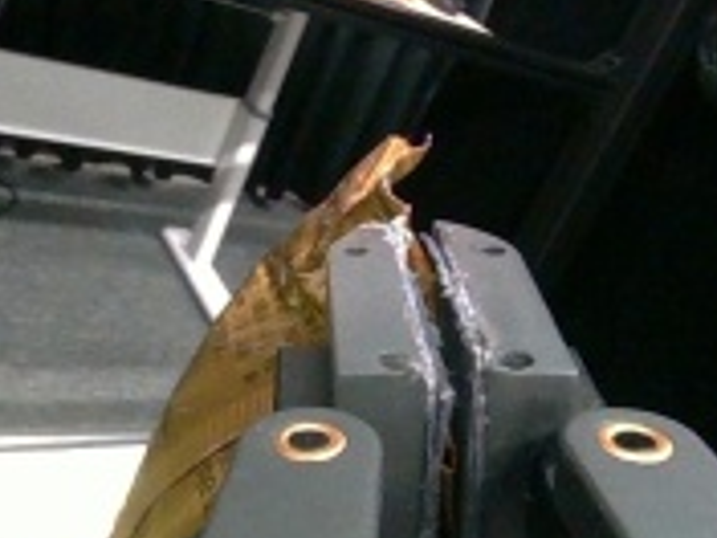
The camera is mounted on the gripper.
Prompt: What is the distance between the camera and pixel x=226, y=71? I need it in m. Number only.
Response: 1.797

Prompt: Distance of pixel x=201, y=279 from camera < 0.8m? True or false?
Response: false

